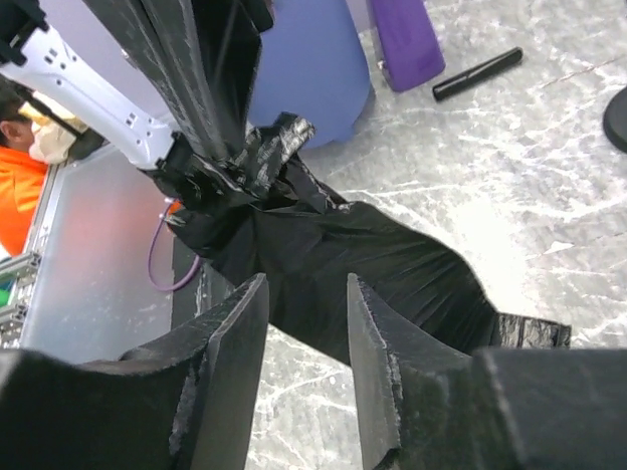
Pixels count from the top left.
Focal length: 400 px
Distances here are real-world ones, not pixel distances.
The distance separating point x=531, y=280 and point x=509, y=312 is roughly 1.7 in.
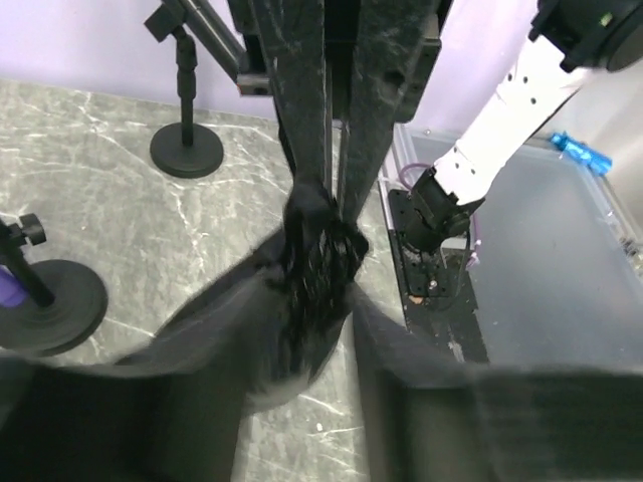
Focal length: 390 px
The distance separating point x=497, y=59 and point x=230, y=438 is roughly 31.0 in.
